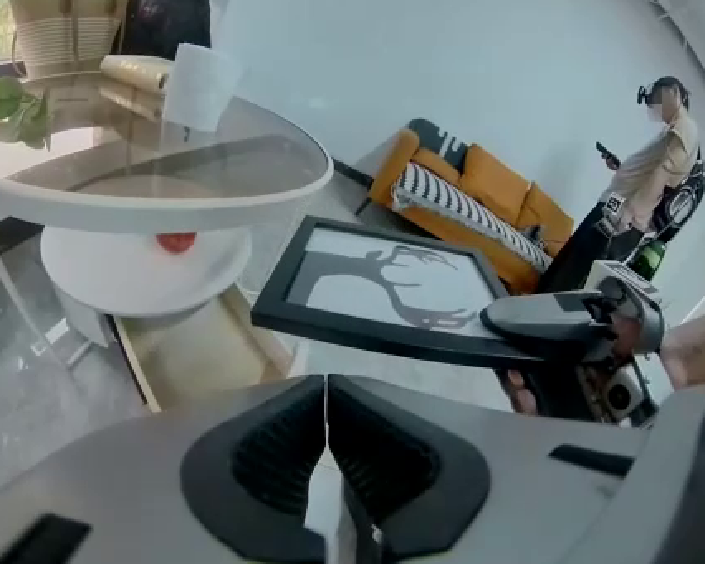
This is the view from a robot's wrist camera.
quick check: the drawer at (189, 353) or the orange sofa at (484, 191) closer to cam? Tell me briefly.
The drawer is closer to the camera.
quick check: pixel (401, 146) or pixel (212, 219) closer to cam? Tell me briefly.
Pixel (212, 219) is closer to the camera.
quick check: pixel (457, 234) or pixel (359, 195) closer to cam? Tell me briefly.
Pixel (457, 234) is closer to the camera.
